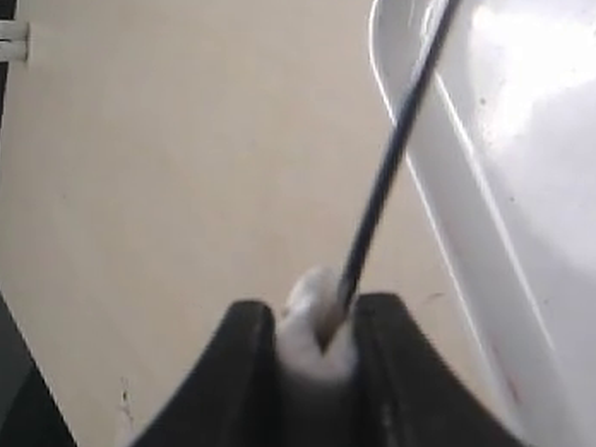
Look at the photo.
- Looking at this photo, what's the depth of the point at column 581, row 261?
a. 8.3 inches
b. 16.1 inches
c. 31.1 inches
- a
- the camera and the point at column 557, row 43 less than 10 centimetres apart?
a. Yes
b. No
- b
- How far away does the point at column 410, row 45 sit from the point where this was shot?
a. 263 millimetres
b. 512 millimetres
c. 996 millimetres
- a
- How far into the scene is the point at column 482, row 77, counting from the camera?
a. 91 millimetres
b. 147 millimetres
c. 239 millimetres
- c
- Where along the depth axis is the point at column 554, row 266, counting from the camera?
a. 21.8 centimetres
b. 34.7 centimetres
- a
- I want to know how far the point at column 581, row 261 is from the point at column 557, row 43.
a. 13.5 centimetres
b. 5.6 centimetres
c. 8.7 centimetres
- b
